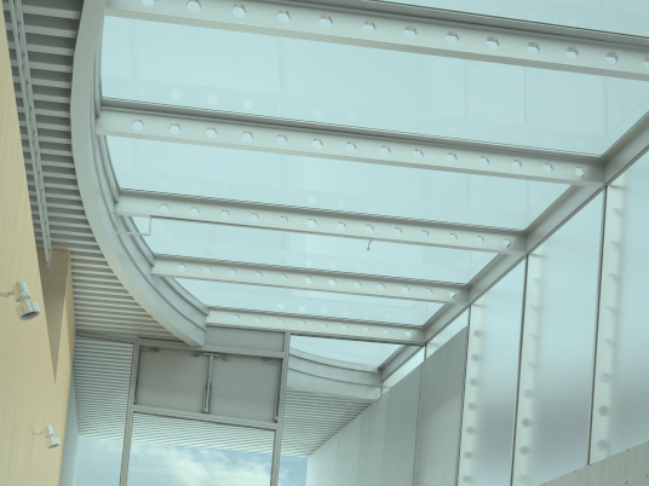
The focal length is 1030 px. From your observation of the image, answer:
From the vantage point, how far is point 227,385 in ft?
45.7

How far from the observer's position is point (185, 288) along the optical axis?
1351cm

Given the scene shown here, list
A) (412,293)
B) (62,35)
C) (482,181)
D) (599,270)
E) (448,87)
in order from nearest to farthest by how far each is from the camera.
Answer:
(62,35) → (448,87) → (599,270) → (482,181) → (412,293)

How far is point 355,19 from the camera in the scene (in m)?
8.02

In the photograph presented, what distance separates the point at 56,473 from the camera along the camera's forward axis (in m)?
11.8

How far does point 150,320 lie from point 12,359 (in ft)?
23.2

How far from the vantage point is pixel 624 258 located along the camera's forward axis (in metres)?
9.33

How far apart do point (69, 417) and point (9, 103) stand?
8592 millimetres

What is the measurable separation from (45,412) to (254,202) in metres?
3.13

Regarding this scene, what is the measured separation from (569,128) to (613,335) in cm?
176

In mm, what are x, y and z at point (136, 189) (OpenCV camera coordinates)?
(-1851, -500, 10800)

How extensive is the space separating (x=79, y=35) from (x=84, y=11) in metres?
0.27

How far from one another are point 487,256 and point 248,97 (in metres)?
4.20

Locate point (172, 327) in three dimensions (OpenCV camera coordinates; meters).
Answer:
(-1.88, 0.99, 13.16)

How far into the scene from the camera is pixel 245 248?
12.2m

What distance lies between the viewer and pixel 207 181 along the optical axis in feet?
34.8

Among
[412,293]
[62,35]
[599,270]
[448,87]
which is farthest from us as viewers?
[412,293]

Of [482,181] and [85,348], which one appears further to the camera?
[85,348]

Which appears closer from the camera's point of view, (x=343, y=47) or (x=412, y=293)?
(x=343, y=47)

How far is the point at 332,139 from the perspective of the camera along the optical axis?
379 inches

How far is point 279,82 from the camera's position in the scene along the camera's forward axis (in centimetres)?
895

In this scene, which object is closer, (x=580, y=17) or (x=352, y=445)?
(x=580, y=17)

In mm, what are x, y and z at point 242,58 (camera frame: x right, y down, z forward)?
(-625, -1306, 8637)
